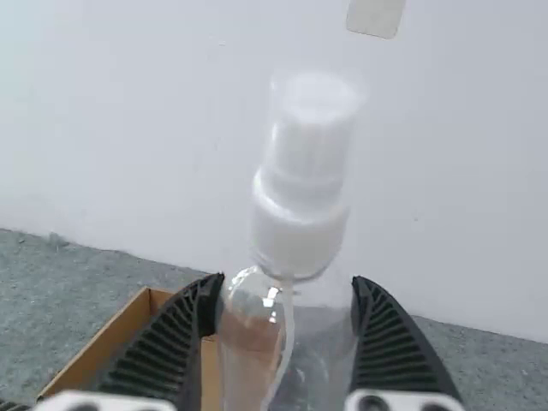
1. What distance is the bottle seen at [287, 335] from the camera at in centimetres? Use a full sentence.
The camera's distance to the bottle seen at [287, 335] comes out to 11.4 cm.
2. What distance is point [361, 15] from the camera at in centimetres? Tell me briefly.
The camera's distance to point [361, 15] comes out to 42.2 cm.
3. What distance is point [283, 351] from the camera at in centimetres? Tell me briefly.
The camera's distance to point [283, 351] comes out to 11.6 cm.
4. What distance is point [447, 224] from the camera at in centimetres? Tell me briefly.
The camera's distance to point [447, 224] comes out to 46.9 cm.
